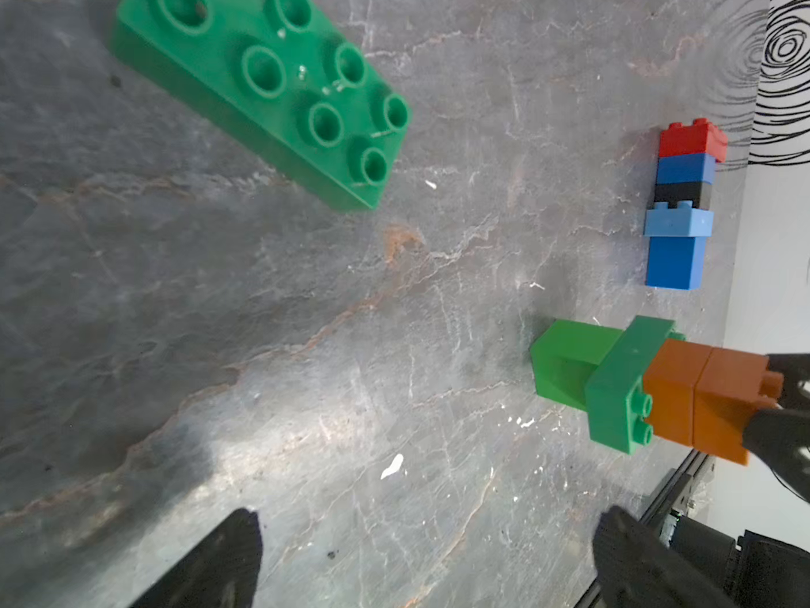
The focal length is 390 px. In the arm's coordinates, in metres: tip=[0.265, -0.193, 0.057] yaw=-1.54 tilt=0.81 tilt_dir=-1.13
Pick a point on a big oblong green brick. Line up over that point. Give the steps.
Big oblong green brick: at (266, 69)
Where the gripper would land: (323, 446)
Error right in the picture ≈ -0.021 m
Error up in the picture ≈ 0.099 m
Picture right, in the arm's axes = (cos(yaw), sin(yaw)) = (cos(-1.54), sin(-1.54)) = (0.031, -1.000)
Picture up, in the arm's axes = (-sin(yaw), cos(yaw)) = (1.000, 0.031)
Move = error right × picture right + error up × picture up = -0.021 × (0.031, -1.000) + 0.099 × (1.000, 0.031) = (0.098, 0.024) m
New position = tip + move = (0.265, -0.193) + (0.098, 0.024) = (0.363, -0.169) m
Distance to move = √(0.098² + 0.024²) = 0.101 m
Already lined up (within 0.02 m)? 0.101 ≥ 0.02, so no
